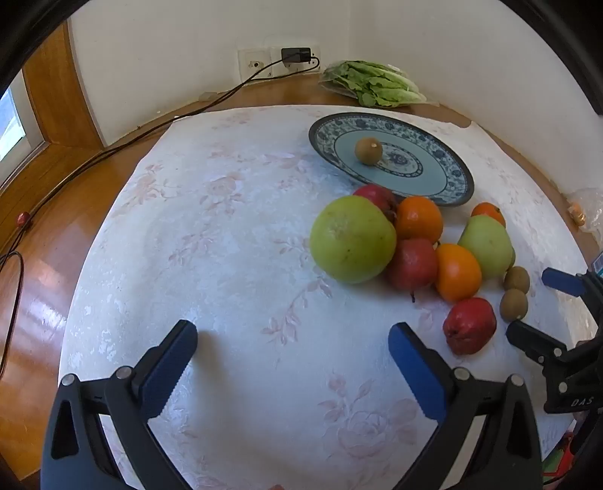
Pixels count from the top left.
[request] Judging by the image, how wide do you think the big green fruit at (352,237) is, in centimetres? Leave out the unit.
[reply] 4.2
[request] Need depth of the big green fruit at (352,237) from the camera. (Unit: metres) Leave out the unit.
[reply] 0.102
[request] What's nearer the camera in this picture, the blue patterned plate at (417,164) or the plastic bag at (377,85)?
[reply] blue patterned plate
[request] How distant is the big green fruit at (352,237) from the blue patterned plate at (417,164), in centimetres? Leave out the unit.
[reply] 17.0
